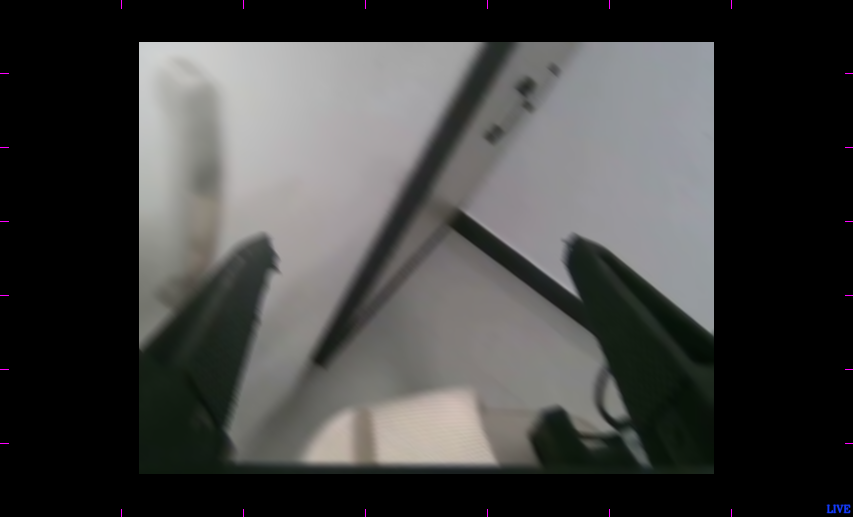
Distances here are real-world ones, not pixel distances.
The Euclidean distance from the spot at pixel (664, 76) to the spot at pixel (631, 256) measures 0.57 m.
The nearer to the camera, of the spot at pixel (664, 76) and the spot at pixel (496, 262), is the spot at pixel (664, 76).
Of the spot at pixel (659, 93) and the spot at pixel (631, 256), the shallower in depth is the spot at pixel (659, 93).
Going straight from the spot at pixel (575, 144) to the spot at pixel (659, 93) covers 0.26 m.
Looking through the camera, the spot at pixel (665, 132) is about 1.26 m away.
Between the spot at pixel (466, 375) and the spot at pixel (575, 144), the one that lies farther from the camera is the spot at pixel (575, 144).
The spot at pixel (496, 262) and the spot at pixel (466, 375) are 0.61 m apart.
